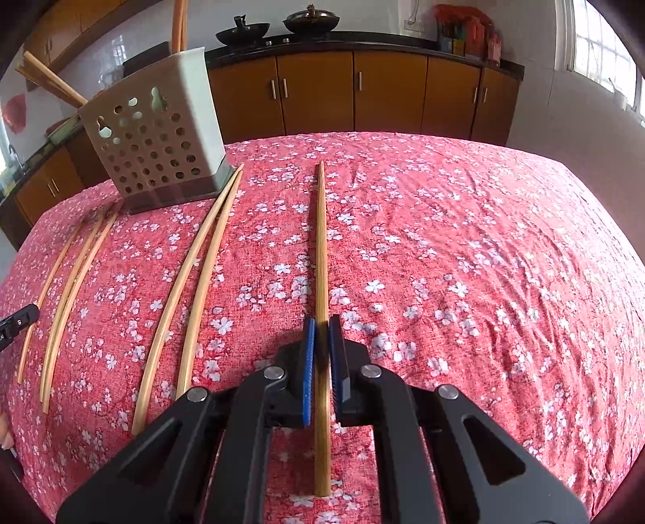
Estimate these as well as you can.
The spot at pixel (470, 105) closer than 2 metres to the lens? (yes/no)
Answer: yes
The spot at pixel (147, 316) closer than 0.29 metres to the lens? (yes/no)
Answer: yes
The spot at pixel (170, 346) closer than 0.06 metres to the lens? (yes/no)
Answer: no
The spot at pixel (180, 105) closer than 0.07 metres to the lens? (yes/no)
Answer: no
The spot at pixel (489, 114) closer than 2 metres to the lens? (yes/no)
Answer: yes
The spot at pixel (329, 171) closer than 0.1 metres to the lens? (yes/no)
Answer: no
